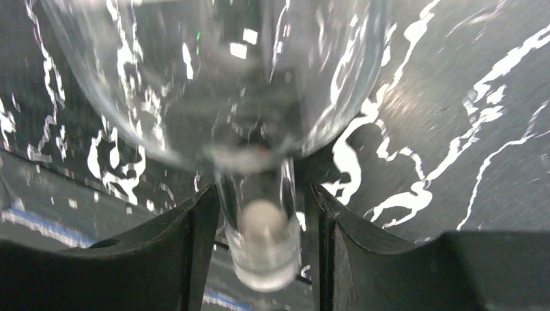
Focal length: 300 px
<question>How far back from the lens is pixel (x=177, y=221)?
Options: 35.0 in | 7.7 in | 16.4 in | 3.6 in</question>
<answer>3.6 in</answer>
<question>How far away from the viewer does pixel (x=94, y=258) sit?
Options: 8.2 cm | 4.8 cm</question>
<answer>4.8 cm</answer>
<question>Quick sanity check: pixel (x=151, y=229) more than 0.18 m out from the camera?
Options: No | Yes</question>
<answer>No</answer>
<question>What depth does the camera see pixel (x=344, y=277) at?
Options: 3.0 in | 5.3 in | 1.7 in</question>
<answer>3.0 in</answer>
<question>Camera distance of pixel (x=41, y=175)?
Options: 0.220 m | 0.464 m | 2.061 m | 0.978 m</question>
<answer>0.220 m</answer>
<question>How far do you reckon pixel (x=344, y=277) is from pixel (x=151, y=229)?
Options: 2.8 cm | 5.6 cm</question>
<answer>5.6 cm</answer>
